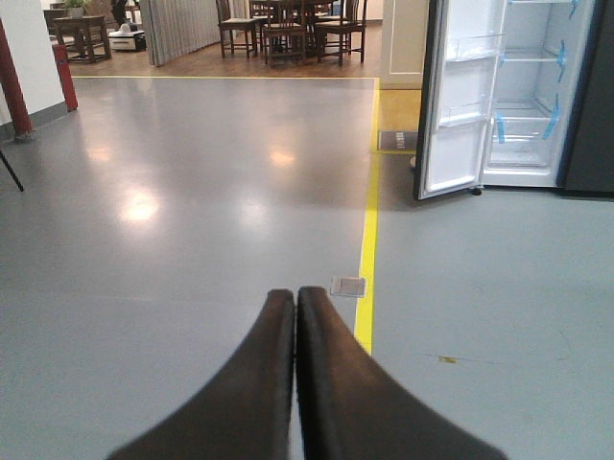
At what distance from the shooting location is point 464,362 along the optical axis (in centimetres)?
131.6

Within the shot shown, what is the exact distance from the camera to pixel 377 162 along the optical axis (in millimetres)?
2738

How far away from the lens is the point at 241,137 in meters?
3.27

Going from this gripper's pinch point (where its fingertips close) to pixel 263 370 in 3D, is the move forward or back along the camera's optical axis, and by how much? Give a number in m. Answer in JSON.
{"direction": "back", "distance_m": 0.041}

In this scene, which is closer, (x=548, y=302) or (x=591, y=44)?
(x=548, y=302)

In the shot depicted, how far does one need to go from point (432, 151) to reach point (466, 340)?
91.5 cm

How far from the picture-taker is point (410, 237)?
6.369ft

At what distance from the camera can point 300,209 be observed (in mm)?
2217

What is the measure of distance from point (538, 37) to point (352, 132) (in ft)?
4.06

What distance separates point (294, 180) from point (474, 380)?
4.882ft

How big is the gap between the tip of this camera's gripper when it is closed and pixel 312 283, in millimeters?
1576

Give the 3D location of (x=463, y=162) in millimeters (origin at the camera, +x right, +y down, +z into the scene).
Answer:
(764, -212, 2184)

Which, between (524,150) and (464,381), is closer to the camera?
(464,381)

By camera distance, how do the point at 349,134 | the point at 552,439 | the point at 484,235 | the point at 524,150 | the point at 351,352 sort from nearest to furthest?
the point at 351,352 → the point at 552,439 → the point at 484,235 → the point at 524,150 → the point at 349,134

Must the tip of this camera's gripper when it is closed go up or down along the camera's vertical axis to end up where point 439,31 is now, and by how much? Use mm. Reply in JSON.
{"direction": "up", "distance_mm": 713}

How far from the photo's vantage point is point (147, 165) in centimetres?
284.1

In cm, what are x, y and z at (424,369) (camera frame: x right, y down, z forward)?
(34.7, 43.8, 129.9)

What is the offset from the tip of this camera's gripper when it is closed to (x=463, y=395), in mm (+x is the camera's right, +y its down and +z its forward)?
(423, 444, 1094)

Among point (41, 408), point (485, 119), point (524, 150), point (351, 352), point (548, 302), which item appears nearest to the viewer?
point (351, 352)

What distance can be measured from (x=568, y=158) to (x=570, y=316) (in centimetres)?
98.9

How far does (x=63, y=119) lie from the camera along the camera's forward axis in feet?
12.68

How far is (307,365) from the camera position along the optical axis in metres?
0.10

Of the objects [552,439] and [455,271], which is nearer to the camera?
[552,439]

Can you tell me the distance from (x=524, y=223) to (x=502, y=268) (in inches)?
15.59

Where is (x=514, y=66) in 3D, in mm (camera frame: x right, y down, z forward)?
(1141, -746, 2512)

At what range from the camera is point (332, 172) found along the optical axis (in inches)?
102.73

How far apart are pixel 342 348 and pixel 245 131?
11.073 ft
